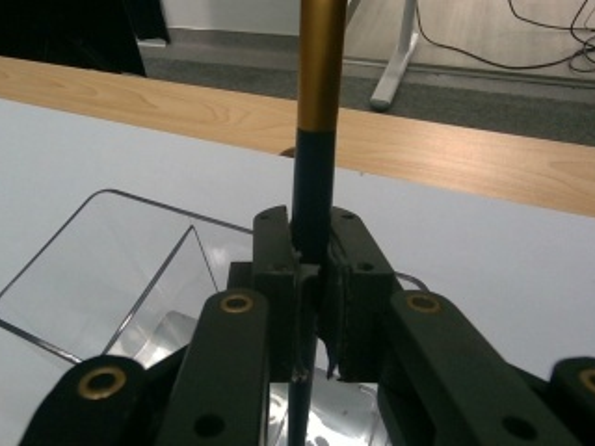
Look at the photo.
Operator: Can you tell how far the spot at [369, 69] is from the camera? I need it in cm. Number only.
Robot: 163.4
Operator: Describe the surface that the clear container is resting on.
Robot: It is resting on a white tabletop with a light wood-colored edge.
Operator: Which is farther out, the spot at [499, 25] or the spot at [330, 301]?
Robot: spot at [499, 25]
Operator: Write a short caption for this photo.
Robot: Robot gripper holding a two-toned stick
Operator: What depth would a depth sensor at the camera report for the point at [311, 190]? I need it in cm. Number only.
Robot: 8.6
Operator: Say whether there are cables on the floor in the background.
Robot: Yes, there are dark cables on the floor at the upper right.
Operator: Report the depth value at the spot at [515, 214]. I need it in cm. Number only.
Robot: 26.7
